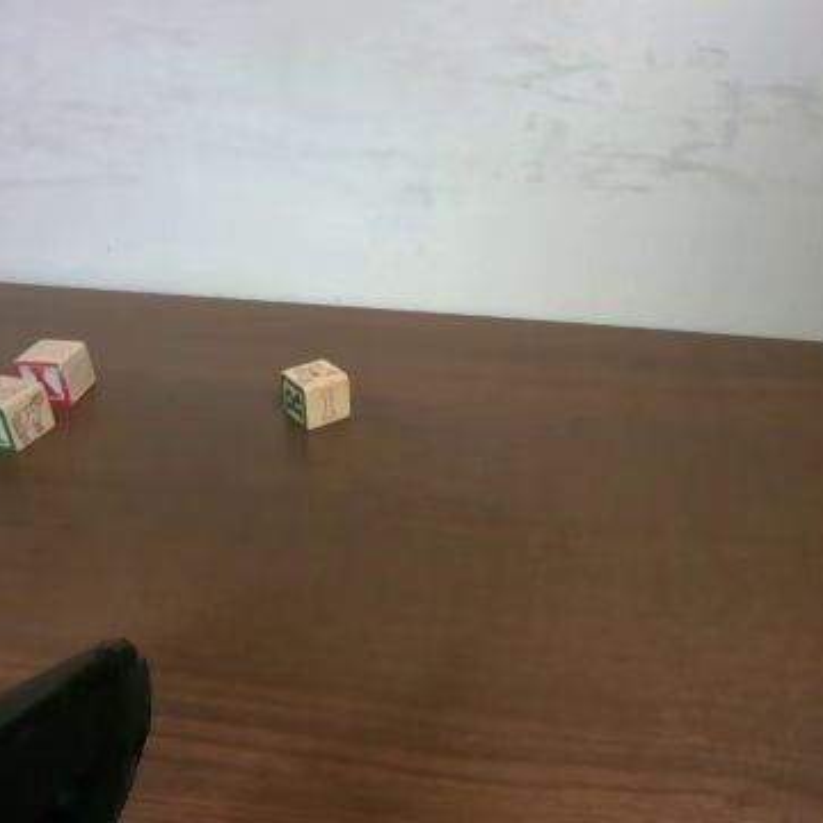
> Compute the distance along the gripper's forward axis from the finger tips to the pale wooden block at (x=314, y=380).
It's 347 millimetres.
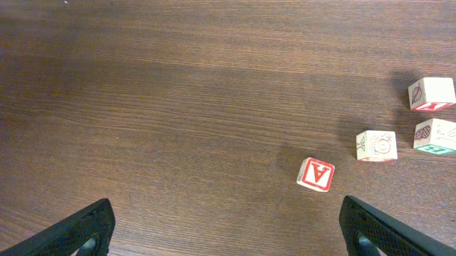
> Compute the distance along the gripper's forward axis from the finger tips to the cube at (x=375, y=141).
It's 155 millimetres.
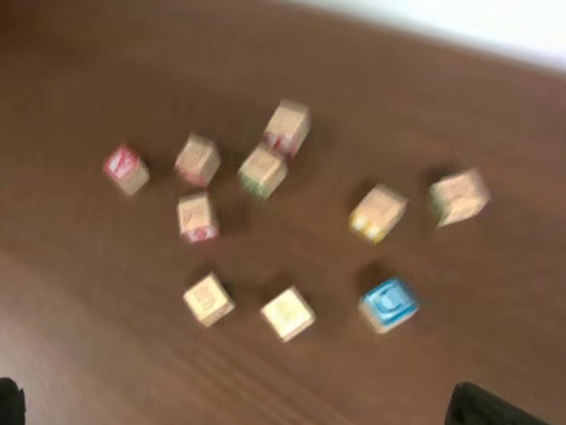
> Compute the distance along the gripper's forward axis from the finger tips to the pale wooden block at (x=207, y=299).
It's 255 millimetres.
